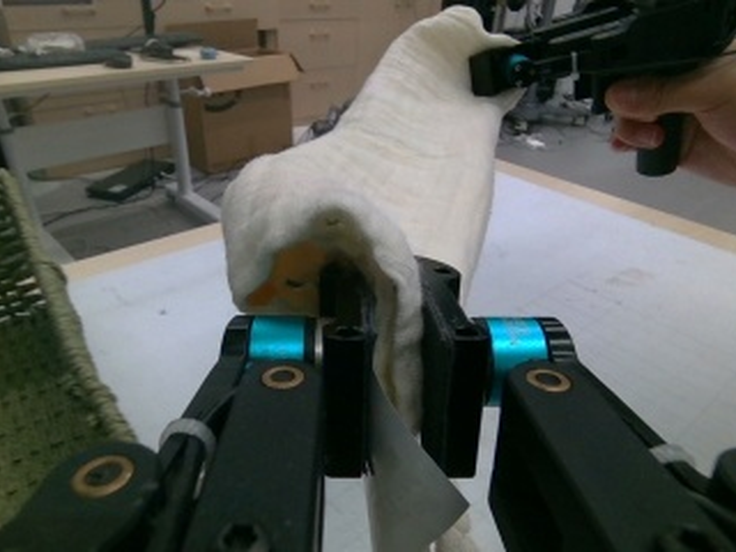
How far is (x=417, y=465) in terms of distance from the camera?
82 mm

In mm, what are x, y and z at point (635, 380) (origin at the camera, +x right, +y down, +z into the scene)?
(188, 74, 362)

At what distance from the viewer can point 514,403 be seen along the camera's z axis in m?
0.07

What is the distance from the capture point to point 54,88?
3.958 ft

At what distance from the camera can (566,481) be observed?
0.06 metres

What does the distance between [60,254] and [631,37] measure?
1772 mm

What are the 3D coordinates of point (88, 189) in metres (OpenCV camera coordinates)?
(-1.236, -0.381, 2.121)

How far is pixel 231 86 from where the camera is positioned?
2.26m

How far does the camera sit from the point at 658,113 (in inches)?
11.76

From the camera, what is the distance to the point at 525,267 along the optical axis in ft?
1.62

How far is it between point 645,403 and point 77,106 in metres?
2.23

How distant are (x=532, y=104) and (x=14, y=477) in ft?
12.11

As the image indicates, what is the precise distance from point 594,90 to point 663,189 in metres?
2.59

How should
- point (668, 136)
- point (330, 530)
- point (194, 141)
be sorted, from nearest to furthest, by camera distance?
point (330, 530) < point (668, 136) < point (194, 141)

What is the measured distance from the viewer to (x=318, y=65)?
2853 mm

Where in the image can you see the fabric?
(389, 196)

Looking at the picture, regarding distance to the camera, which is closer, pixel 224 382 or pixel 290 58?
pixel 224 382

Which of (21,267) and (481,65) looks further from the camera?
(21,267)
